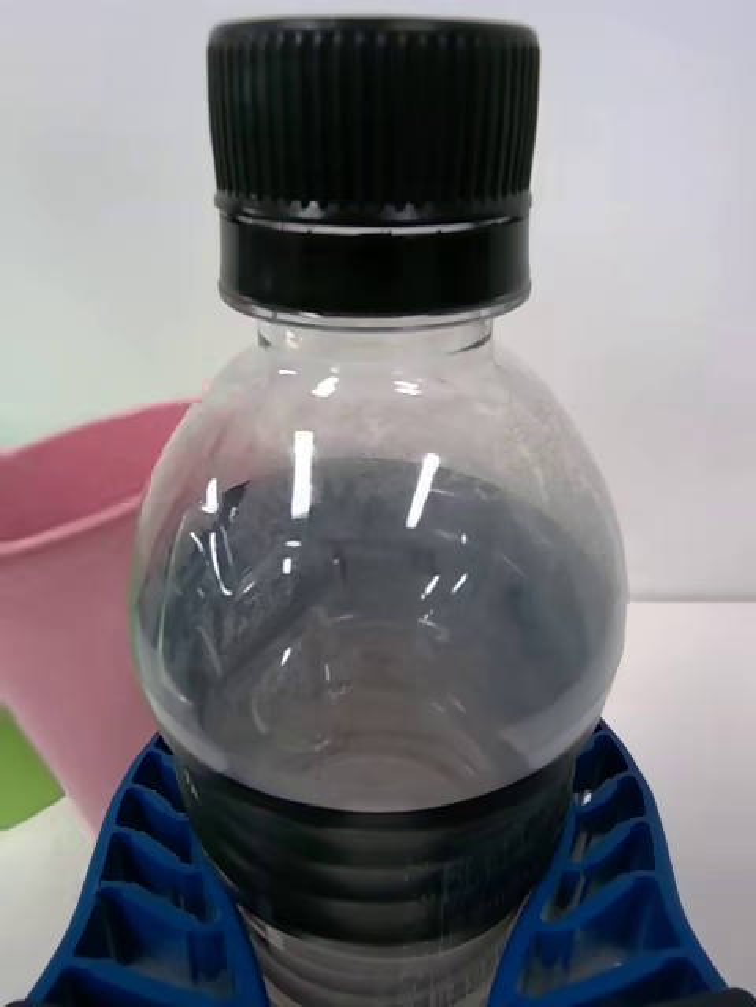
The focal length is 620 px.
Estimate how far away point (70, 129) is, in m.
0.41
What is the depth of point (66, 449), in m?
0.35
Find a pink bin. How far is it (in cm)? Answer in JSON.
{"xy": [90, 715], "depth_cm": 26.1}
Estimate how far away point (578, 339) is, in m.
0.38
